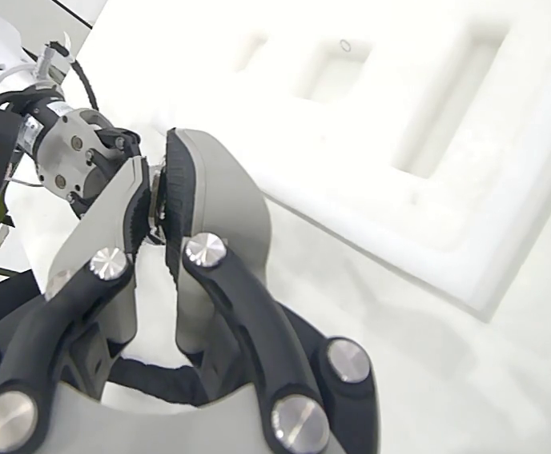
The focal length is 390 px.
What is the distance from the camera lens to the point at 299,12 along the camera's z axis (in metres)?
0.316

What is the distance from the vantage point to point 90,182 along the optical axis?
27.7 centimetres

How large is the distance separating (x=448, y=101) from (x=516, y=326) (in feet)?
0.416

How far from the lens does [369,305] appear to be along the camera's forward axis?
0.278m

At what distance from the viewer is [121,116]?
48.7cm

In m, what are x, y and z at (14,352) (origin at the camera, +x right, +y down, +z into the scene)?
(-0.046, 0.024, 0.064)

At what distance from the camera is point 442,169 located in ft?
0.771

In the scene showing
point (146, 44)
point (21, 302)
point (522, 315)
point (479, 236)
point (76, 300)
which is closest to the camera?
point (76, 300)

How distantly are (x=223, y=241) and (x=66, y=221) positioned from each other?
48.7 cm

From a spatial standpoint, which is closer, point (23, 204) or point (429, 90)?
point (429, 90)

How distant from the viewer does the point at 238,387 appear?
0.079m

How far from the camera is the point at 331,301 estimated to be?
291 millimetres

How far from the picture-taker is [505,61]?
22.9 cm

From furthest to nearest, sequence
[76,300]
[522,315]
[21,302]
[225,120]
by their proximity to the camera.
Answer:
[21,302] → [225,120] → [522,315] → [76,300]

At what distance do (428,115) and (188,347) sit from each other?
0.687 ft

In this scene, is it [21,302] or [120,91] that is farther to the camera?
[21,302]

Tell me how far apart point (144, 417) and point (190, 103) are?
338mm

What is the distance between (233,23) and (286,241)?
21.9cm

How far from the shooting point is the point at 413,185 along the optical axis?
0.790ft

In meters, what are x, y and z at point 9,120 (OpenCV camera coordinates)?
(-0.154, -0.059, 0.189)

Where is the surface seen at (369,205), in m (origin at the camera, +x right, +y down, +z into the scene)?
(0.053, -0.013, 0.250)

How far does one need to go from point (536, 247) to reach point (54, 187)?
0.321 meters
